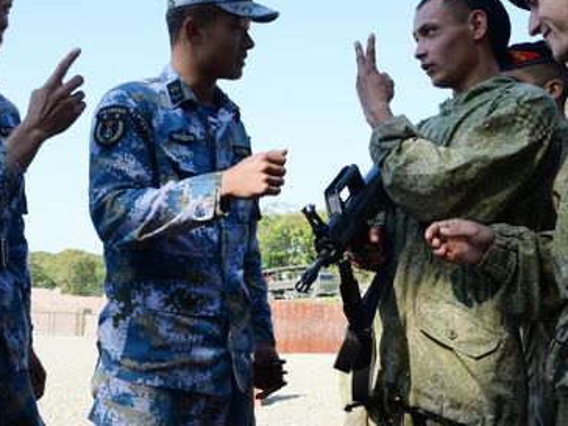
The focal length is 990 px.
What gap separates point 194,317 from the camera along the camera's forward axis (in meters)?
3.29

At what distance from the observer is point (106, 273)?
3.34m

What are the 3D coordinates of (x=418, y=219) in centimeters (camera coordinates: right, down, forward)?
(46, 2, 338)

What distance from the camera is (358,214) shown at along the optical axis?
352 cm

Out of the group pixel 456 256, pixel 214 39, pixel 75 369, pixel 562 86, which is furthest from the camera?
pixel 75 369

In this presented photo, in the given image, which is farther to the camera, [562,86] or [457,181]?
[562,86]

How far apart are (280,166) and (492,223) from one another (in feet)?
2.60

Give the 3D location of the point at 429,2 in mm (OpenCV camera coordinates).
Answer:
(562, -811, 3818)

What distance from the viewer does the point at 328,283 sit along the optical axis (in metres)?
4.06

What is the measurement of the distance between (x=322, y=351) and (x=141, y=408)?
26583mm

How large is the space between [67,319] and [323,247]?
46.2 metres

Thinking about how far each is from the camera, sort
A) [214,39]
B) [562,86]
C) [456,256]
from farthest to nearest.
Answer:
[562,86] > [214,39] > [456,256]

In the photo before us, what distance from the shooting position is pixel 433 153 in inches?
129

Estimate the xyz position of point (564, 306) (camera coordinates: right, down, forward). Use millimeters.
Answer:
(834, 279, 2960)

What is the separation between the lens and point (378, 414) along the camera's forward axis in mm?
3474

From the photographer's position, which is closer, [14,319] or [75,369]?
[14,319]

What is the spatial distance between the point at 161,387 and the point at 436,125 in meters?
1.38

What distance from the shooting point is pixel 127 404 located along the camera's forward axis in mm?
3192

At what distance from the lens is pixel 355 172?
3.61 m

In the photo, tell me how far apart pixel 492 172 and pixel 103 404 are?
148cm

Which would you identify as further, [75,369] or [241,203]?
[75,369]

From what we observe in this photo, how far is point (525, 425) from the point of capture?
323 centimetres

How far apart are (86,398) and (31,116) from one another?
37.8ft
